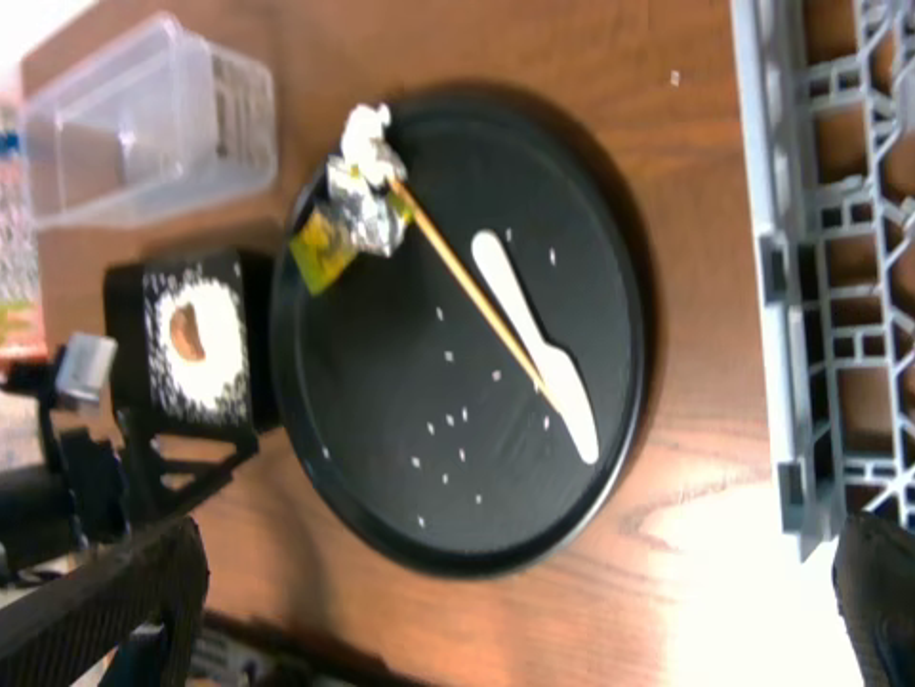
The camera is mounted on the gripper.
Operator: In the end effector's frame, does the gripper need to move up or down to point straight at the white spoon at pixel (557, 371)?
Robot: down
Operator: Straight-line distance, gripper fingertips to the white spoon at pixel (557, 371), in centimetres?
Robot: 32.6
